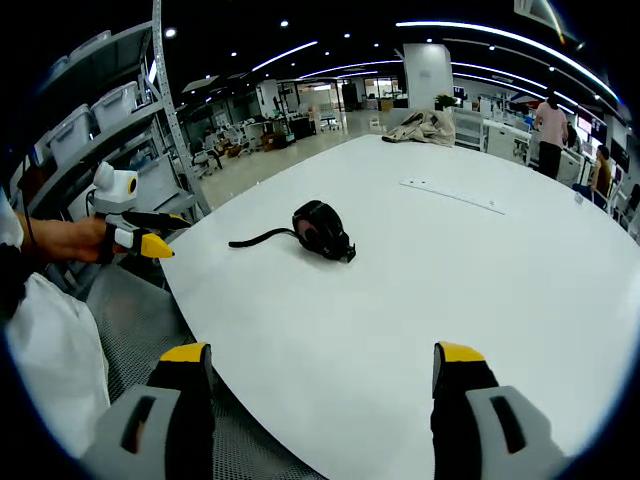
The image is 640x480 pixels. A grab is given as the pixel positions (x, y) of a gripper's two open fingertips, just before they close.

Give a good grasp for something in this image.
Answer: [[291, 228], [341, 217]]

